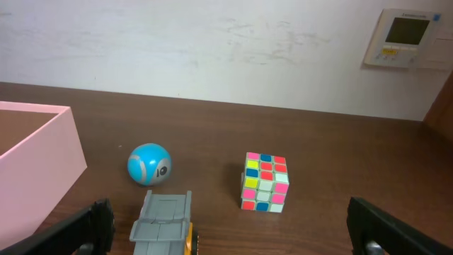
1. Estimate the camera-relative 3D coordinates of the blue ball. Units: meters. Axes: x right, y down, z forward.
-0.099, 0.044, 0.307
